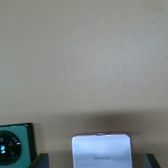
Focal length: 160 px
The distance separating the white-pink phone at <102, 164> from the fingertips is 1.1 inches.
